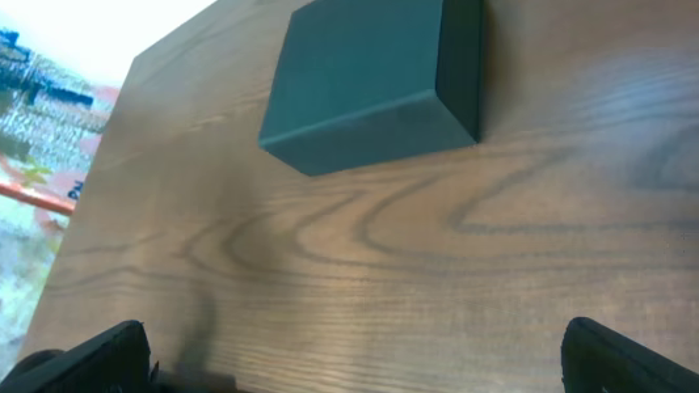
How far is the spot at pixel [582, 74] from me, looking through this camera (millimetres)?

339

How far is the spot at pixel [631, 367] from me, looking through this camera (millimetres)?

72

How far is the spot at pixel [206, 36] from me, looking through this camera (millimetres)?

850

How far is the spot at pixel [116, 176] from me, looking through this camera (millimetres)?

861

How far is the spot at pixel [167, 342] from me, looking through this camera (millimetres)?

539

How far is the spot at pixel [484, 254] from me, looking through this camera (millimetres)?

331

